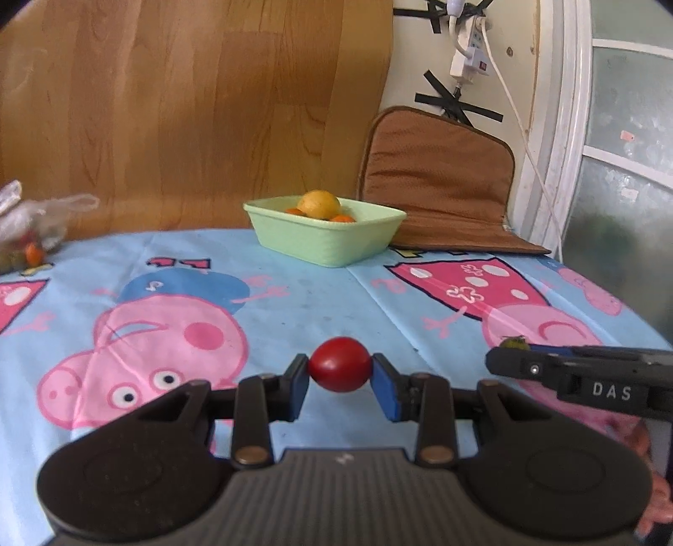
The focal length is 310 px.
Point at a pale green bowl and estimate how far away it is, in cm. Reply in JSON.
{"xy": [328, 246], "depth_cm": 32.6}
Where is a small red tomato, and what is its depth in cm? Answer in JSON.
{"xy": [340, 363], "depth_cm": 13.8}
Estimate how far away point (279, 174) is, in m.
0.49
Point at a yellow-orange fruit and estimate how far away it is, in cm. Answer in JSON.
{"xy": [319, 203], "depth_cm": 42.6}
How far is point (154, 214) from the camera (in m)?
0.43
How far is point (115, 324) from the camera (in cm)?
20.1
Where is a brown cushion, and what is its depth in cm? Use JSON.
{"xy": [438, 181], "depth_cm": 56.1}
